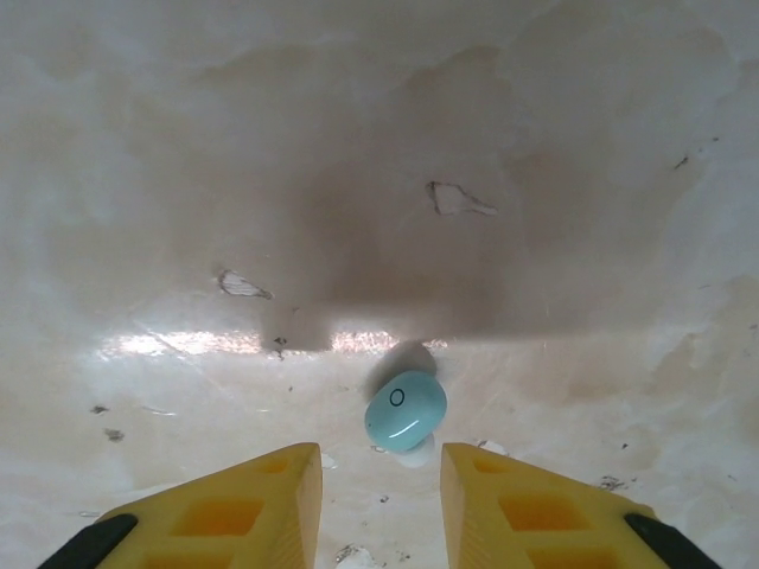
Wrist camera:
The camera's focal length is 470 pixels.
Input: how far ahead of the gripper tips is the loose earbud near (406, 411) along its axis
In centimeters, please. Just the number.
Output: 1.9
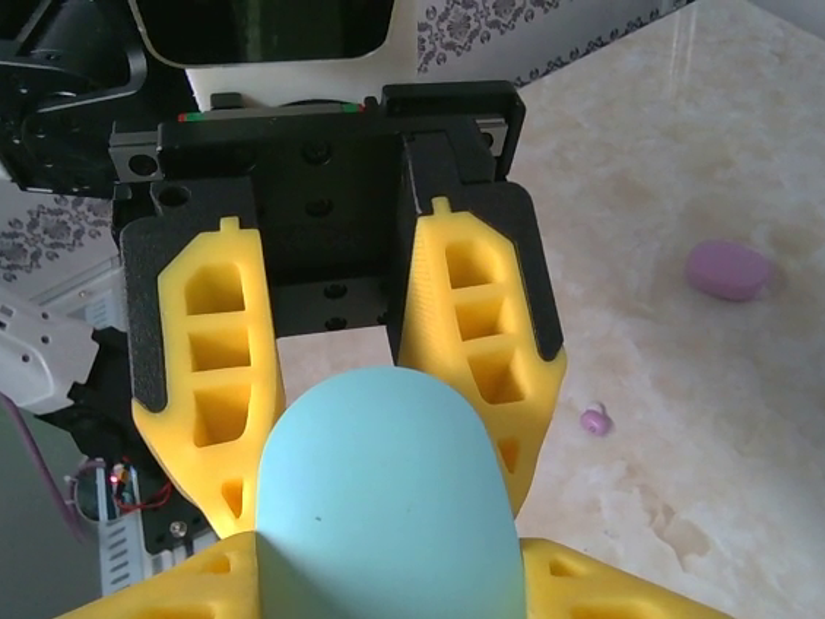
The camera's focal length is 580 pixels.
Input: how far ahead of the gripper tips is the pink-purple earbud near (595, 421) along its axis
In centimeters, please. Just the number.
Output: 30.2
